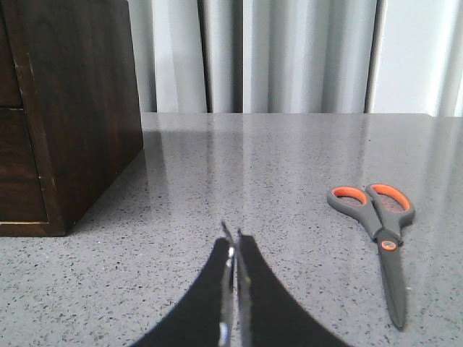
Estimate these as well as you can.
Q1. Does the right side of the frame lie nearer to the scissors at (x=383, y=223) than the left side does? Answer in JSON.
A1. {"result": "yes"}

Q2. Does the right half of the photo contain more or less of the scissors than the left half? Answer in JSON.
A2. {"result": "more"}

